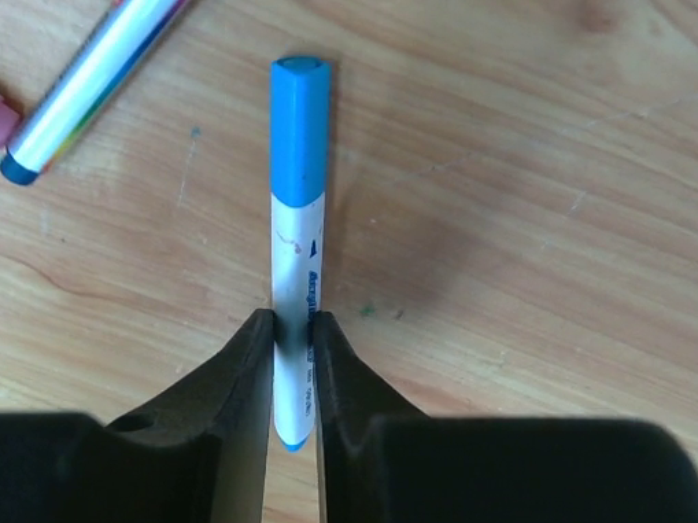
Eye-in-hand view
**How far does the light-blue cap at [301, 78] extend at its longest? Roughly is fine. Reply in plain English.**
Looks like 31 mm.

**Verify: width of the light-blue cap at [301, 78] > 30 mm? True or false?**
false

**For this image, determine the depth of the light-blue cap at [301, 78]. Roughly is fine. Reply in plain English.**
102 mm or so.

